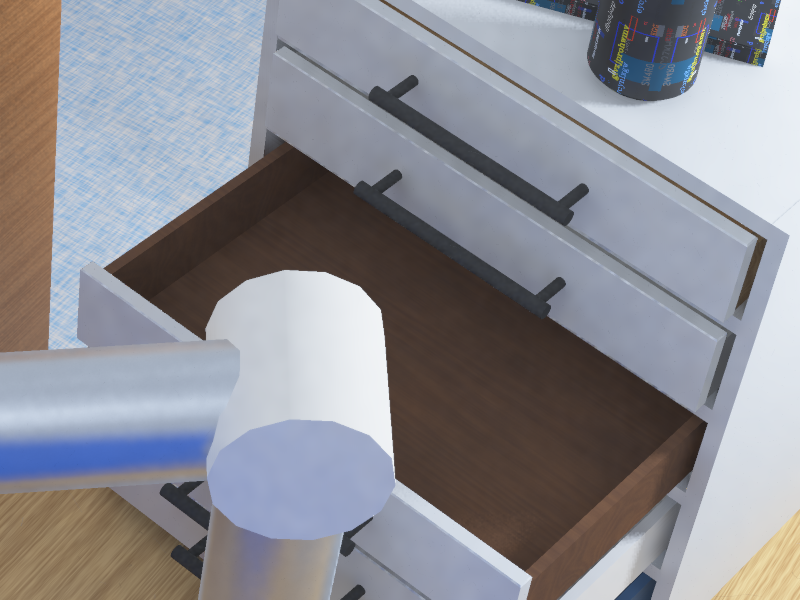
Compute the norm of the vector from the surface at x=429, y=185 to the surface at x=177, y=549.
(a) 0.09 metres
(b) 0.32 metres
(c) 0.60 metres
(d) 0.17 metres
(b)

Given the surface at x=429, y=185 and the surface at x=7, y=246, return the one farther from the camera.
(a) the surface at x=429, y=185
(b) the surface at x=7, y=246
(b)

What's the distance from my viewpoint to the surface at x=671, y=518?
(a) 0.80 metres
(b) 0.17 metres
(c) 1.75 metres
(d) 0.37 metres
(c)

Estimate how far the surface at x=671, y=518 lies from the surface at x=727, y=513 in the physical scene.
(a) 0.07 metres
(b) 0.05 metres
(b)

